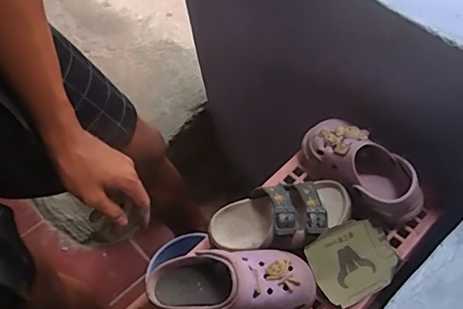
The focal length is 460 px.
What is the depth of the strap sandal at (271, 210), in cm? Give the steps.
Edges: (210, 220), (351, 212)
Physical size ≈ 18.1 cm
Apparent size = √((351 − 210)² + (220 − 212)²) = 141 px
Depth = focal length × physical size ÷ apparent size = 460 × 18.1 ÷ 141 = 59.0 cm
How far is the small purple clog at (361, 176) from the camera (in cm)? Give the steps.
Edges: (305, 132), (421, 212)
Physical size ≈ 19.2 cm
Apparent size = √((421 − 305)² + (212 − 132)²) = 141 px
Depth = focal length × physical size ÷ apparent size = 460 × 19.2 ÷ 141 = 62.6 cm
